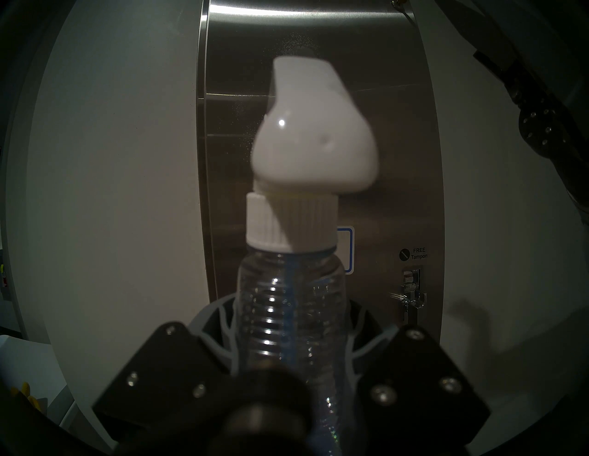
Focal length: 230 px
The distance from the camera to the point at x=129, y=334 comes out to 11 inches.
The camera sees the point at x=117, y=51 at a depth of 10 inches.
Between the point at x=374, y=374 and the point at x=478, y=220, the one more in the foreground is the point at x=374, y=374.
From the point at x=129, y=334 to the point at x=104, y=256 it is 4 inches.
